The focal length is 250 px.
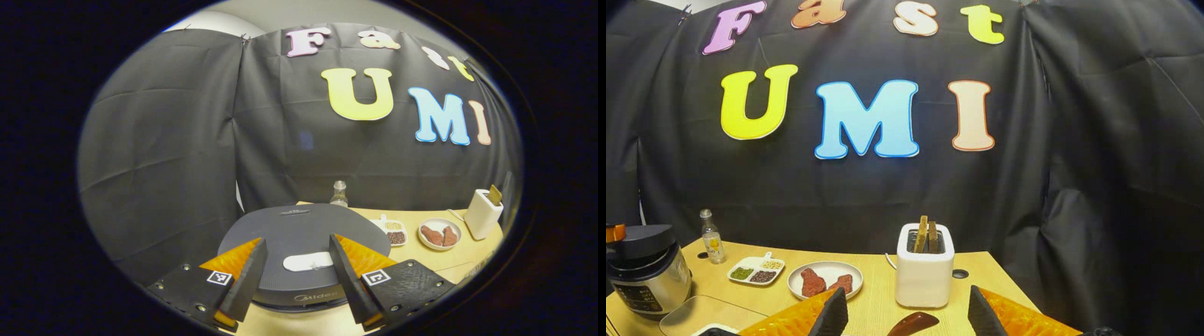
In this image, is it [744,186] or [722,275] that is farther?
[744,186]

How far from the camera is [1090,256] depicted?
599 mm

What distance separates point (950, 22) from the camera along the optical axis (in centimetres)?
85.0

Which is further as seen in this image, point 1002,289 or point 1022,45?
point 1022,45

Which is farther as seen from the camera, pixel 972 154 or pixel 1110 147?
pixel 972 154

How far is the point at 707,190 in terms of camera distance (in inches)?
28.93

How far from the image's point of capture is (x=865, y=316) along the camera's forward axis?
16.87 inches

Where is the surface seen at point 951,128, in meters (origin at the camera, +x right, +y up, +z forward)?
(0.161, 0.157, 0.838)

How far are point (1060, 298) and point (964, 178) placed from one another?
2.070ft

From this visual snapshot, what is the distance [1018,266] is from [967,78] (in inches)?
32.43

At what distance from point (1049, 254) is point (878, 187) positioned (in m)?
0.68

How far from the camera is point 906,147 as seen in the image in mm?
828

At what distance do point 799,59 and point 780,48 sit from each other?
116 millimetres

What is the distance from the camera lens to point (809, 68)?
783 millimetres

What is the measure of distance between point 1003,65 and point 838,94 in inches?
25.79

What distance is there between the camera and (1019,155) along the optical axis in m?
0.84

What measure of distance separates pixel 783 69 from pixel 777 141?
0.31m

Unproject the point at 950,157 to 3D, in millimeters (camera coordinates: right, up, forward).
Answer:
(158, 42, 837)

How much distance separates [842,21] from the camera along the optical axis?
79.2cm

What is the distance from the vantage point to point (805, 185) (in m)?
0.80

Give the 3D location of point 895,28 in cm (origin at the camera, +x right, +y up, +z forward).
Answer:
(-3.8, 63.1, 82.0)
